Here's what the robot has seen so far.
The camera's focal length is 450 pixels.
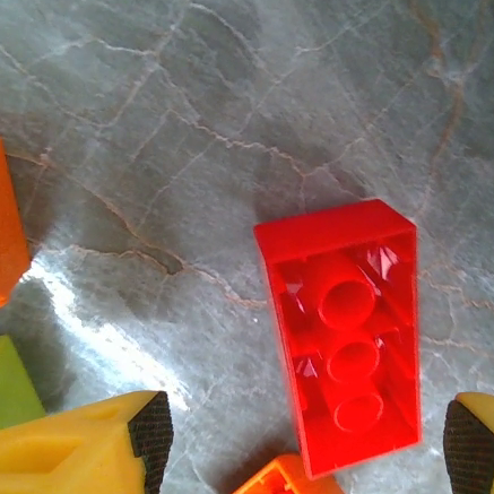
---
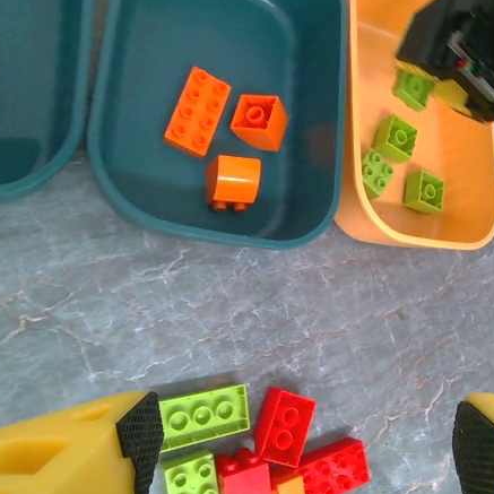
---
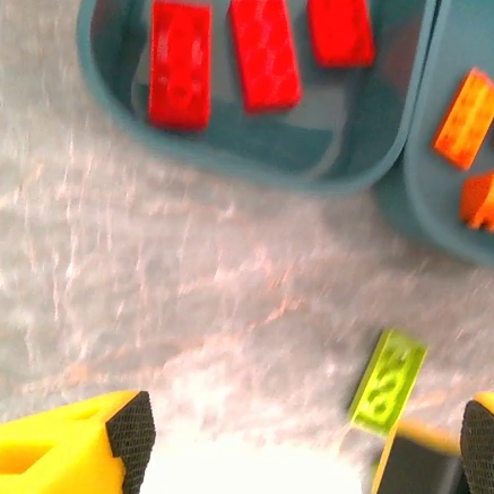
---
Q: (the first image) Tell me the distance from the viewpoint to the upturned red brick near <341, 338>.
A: Its depth is about 100 mm.
